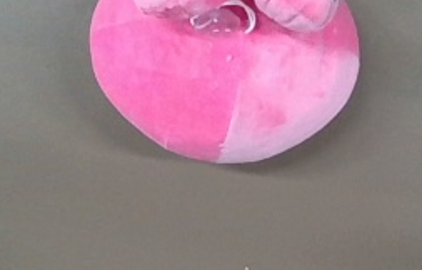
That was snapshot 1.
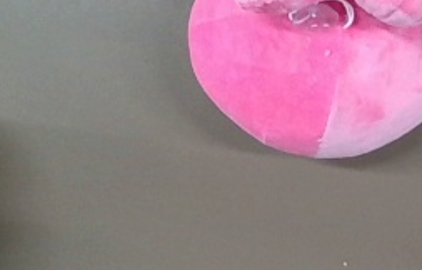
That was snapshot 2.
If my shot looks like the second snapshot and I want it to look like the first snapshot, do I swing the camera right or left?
right
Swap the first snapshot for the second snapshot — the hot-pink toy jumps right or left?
right
